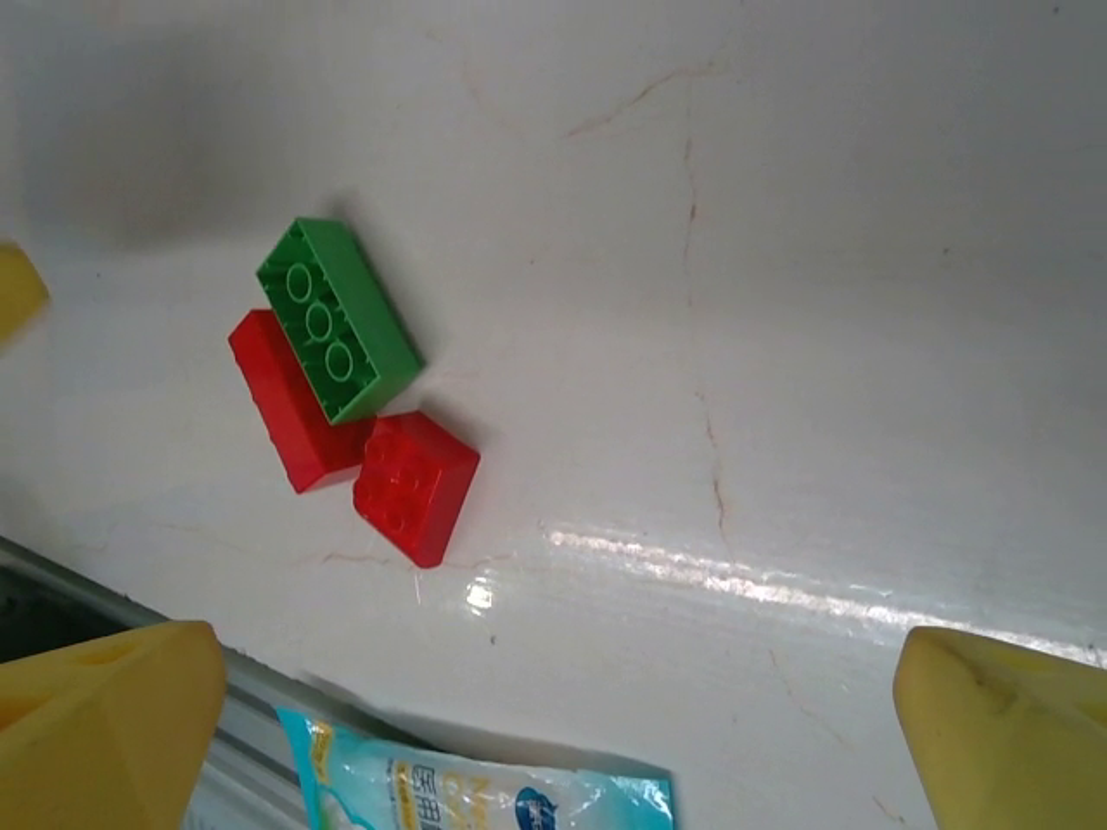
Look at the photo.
How long would the green lego located at [329, 301] be if I held it up to a ruler? roughly 6.7cm
Let me know the depth of the green lego located at [329, 301]. roughly 22.6cm
Could you tell me the width of the green lego located at [329, 301]? roughly 3.7cm
